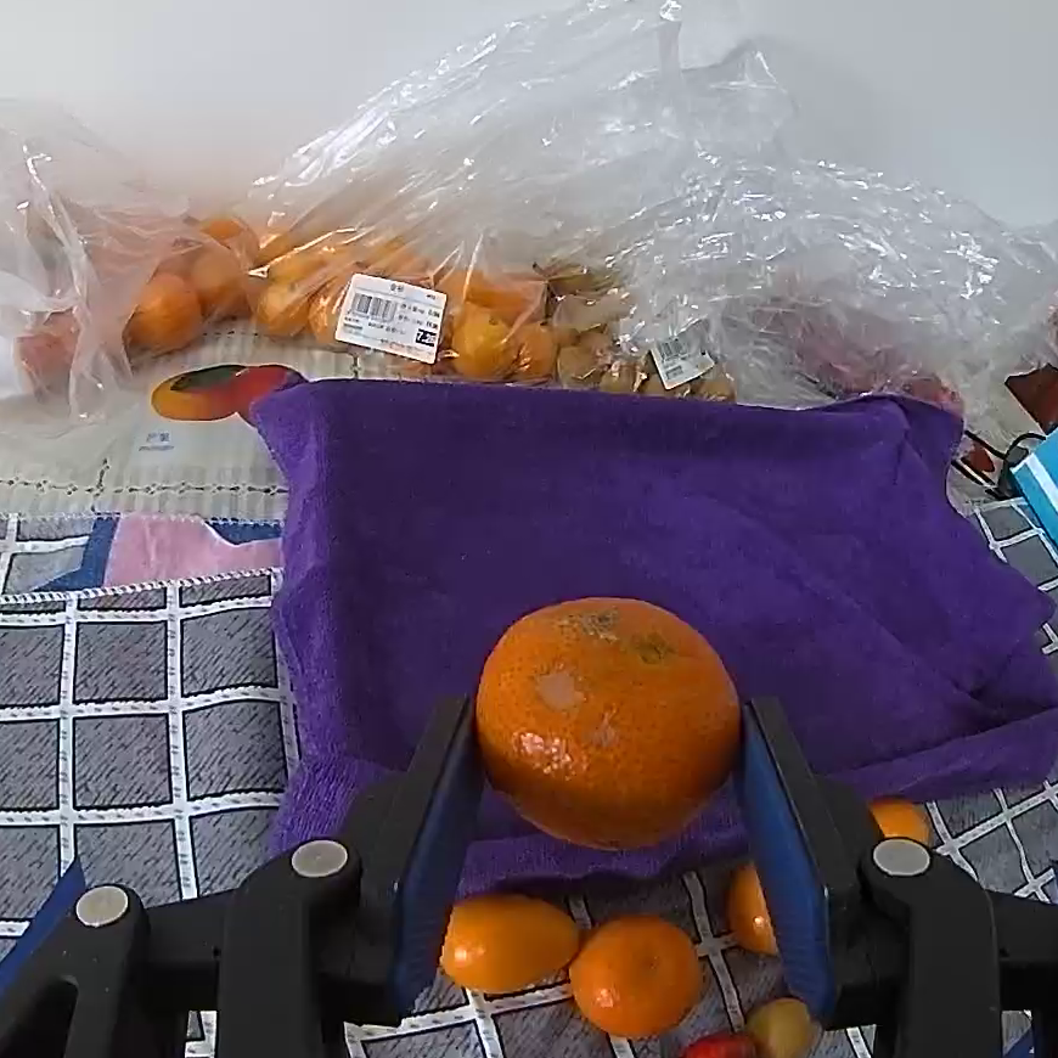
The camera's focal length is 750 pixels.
> How much is the width of the big orange at <609, 726>? A rough figure will do.
4 cm.
> Farther one, the big orange at <609, 726> or the purple towel?
The purple towel.
